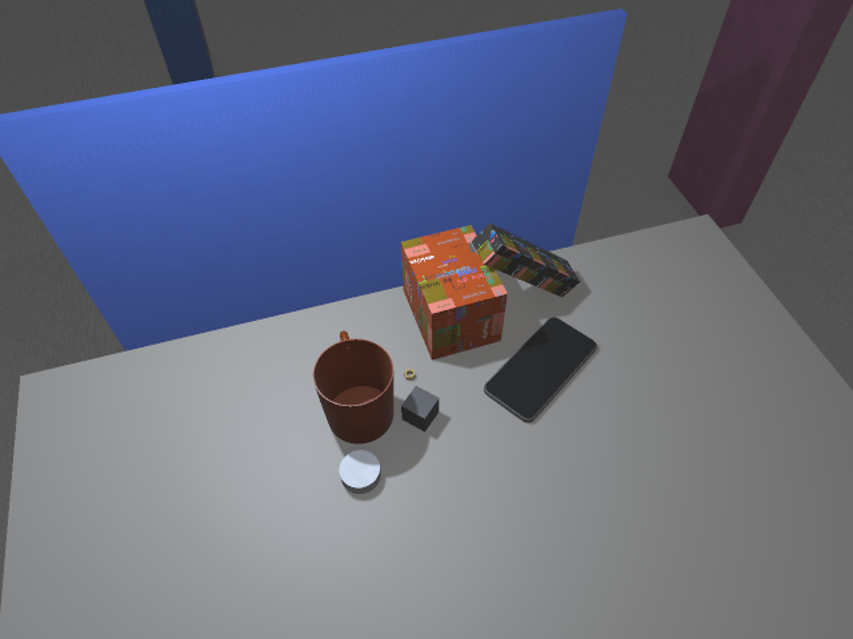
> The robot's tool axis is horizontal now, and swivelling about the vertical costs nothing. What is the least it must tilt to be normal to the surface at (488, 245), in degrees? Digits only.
42
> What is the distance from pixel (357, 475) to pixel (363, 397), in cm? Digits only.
11.4
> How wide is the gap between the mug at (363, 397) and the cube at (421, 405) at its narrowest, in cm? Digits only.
0.9
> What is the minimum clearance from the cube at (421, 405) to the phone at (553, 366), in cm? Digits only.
6.3
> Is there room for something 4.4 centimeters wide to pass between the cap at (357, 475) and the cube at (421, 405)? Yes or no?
Yes.
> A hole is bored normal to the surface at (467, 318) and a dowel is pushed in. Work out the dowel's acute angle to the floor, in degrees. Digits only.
0
